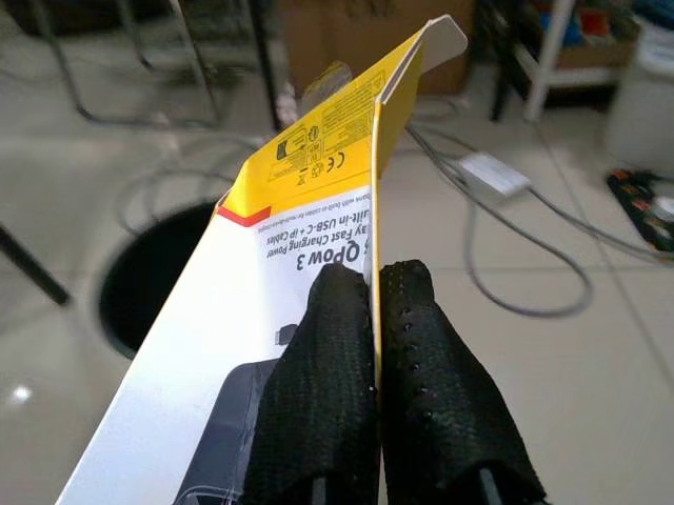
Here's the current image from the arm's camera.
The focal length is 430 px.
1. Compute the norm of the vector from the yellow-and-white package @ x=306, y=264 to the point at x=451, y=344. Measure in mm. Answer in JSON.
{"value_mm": 73}
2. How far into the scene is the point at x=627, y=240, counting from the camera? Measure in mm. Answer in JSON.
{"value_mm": 811}
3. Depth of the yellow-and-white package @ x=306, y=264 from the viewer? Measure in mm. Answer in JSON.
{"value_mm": 132}
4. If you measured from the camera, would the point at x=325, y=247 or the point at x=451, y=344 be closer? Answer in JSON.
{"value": "point at x=451, y=344"}
